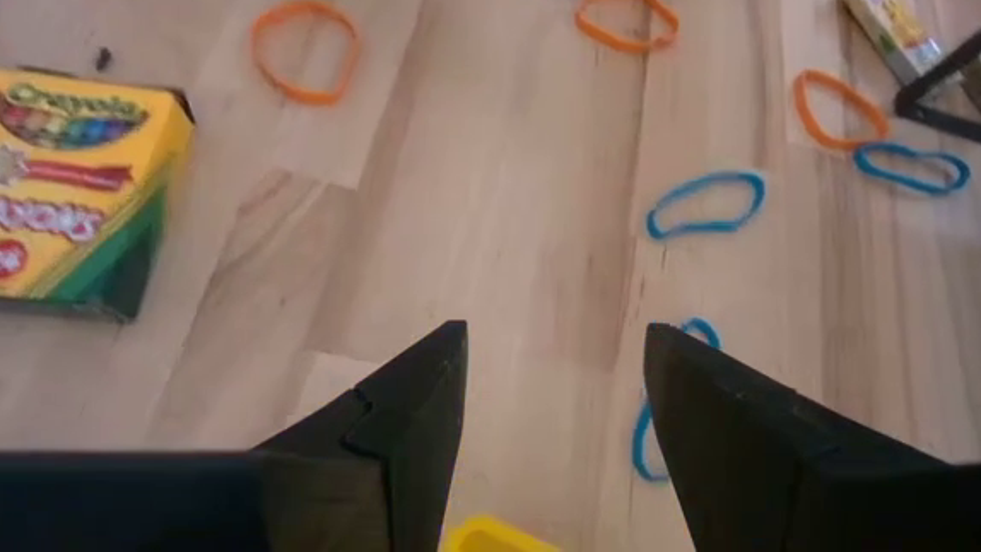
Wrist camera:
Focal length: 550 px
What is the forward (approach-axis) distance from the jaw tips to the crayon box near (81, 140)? 128 mm
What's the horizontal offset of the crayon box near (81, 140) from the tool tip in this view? 188 mm left
